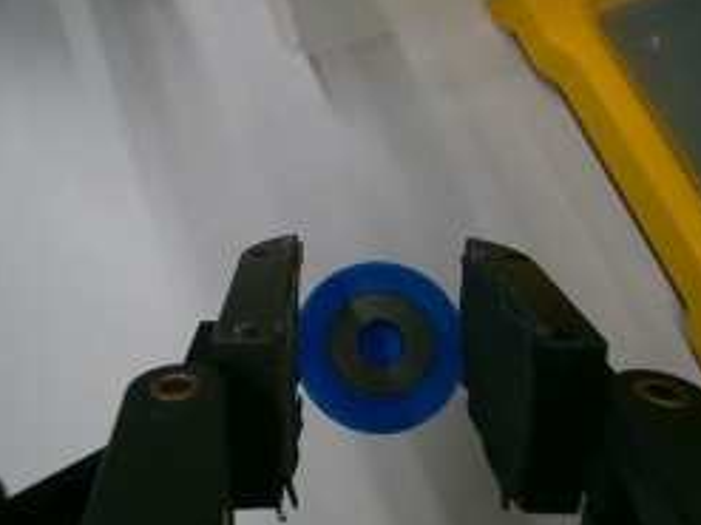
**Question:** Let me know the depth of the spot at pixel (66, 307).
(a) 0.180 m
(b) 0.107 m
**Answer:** (a)

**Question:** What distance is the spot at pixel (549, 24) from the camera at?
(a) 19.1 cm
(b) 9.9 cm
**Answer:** (a)

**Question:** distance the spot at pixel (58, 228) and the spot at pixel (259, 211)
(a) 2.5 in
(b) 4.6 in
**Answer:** (a)

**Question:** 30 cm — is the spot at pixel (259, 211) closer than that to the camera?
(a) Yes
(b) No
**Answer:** (a)

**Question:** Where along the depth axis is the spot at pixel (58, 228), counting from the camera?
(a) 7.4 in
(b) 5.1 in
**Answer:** (a)

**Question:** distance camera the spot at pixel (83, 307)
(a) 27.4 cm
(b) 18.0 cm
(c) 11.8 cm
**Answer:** (b)

